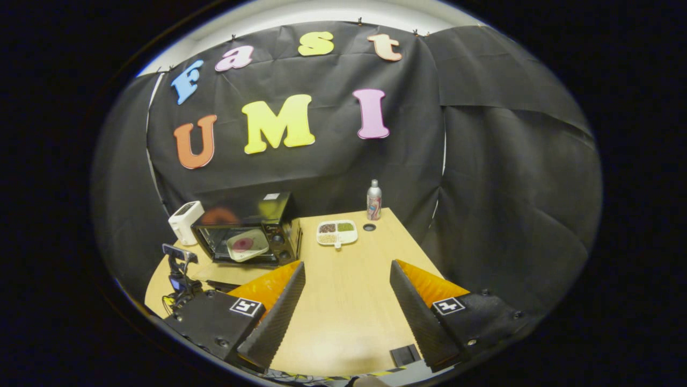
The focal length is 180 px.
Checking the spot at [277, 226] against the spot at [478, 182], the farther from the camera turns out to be the spot at [478, 182].
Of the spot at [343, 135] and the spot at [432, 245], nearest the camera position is the spot at [343, 135].
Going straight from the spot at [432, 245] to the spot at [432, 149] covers 72.1 centimeters.
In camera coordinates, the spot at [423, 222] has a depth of 102.0 centimeters.
